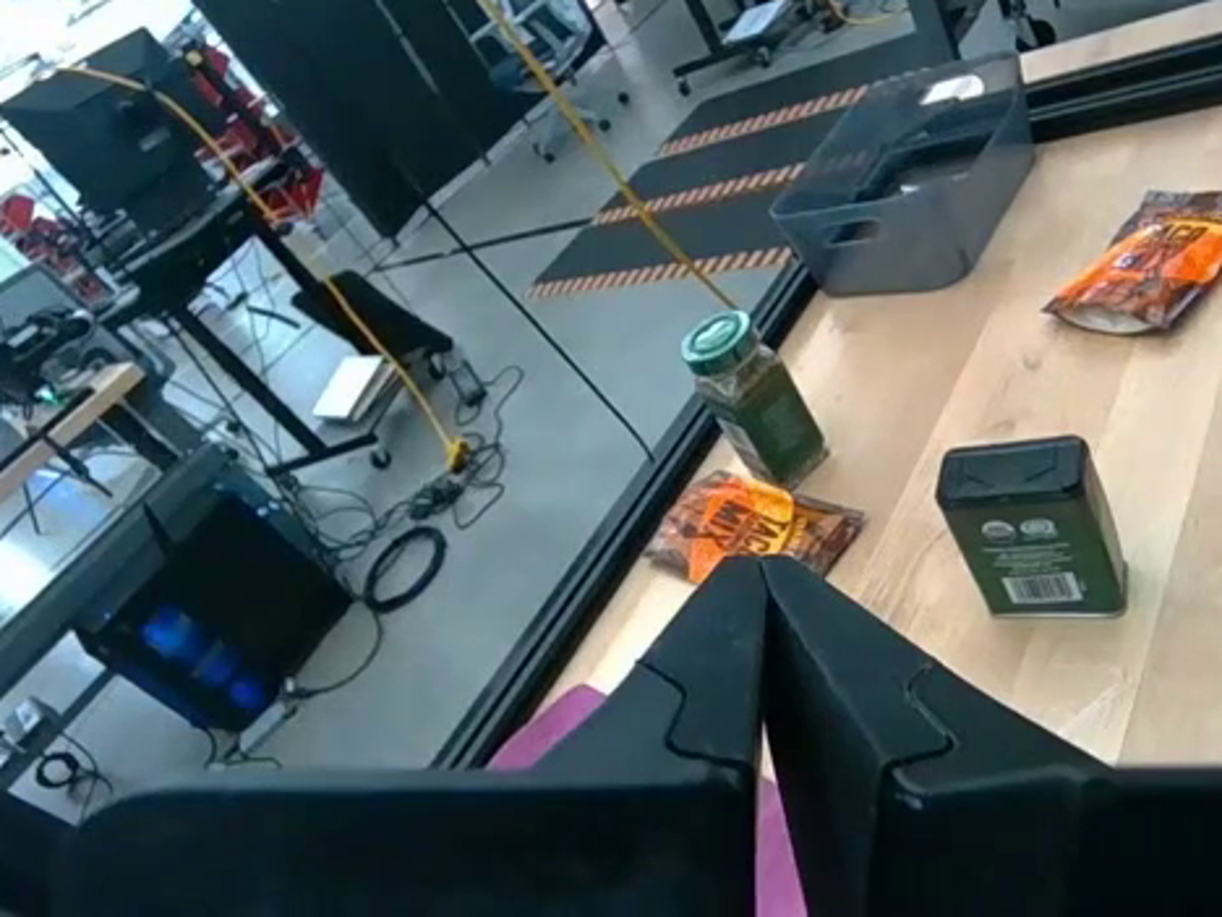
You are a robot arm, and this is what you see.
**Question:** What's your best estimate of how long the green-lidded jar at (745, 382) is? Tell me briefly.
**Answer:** It's 0.115 m long.

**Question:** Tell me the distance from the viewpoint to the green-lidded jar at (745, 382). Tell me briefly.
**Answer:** 0.485 m from the camera.

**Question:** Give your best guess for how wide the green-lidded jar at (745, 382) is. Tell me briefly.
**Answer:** 0.047 m

